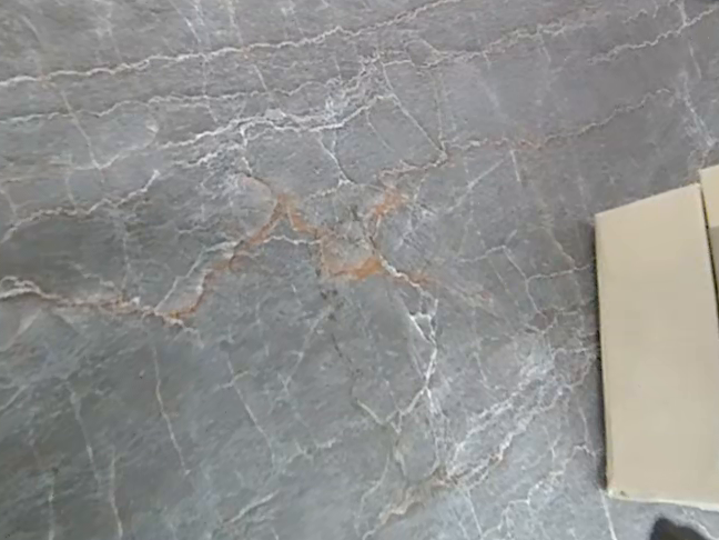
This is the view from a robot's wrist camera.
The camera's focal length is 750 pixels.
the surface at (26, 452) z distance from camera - 5.4 in.
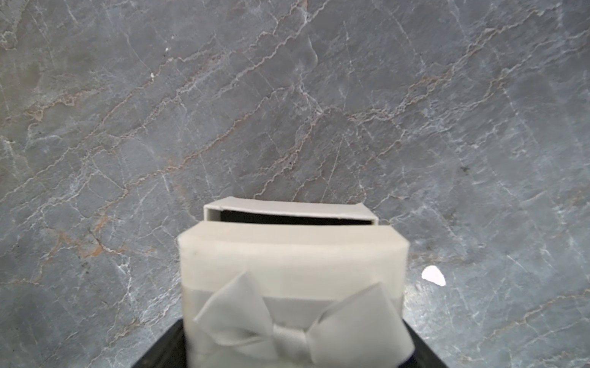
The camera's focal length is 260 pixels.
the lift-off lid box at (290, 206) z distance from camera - 5.4 in.
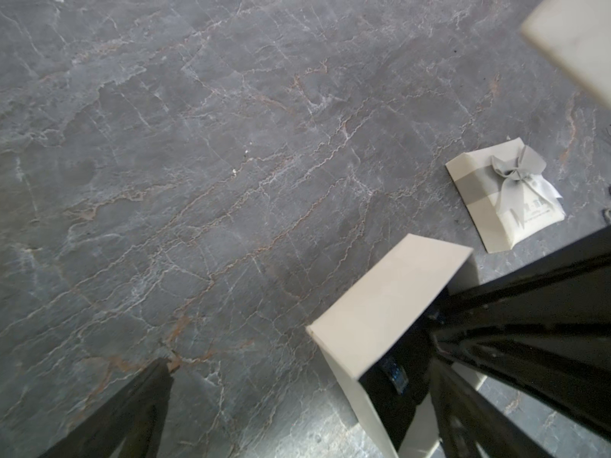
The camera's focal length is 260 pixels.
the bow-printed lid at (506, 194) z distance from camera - 7.6 in.
